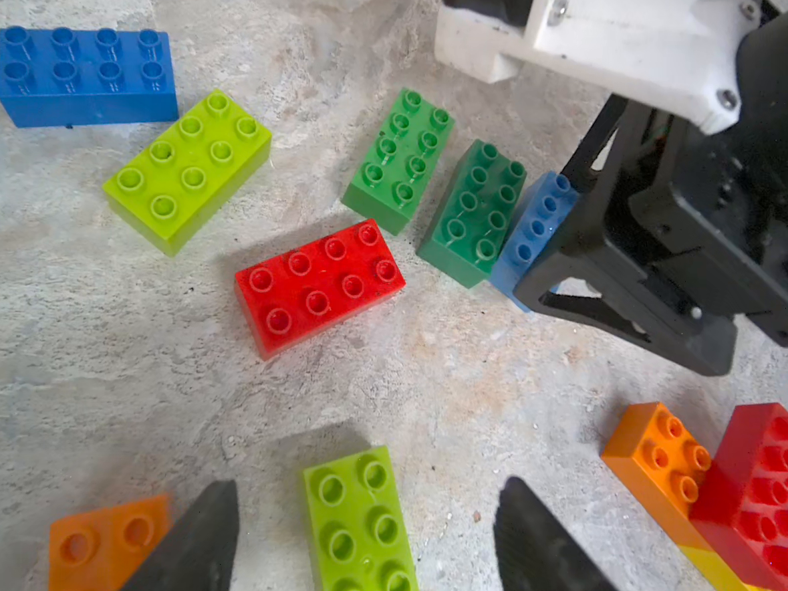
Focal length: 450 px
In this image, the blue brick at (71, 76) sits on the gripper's left.
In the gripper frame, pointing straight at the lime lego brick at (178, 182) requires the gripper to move up.
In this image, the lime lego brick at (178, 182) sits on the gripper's left.
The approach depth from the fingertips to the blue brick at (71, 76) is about 11.9 cm.
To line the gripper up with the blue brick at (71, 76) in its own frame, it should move 11.5 cm left and 6.2 cm up.
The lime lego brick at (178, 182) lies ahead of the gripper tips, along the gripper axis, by 10.2 cm.
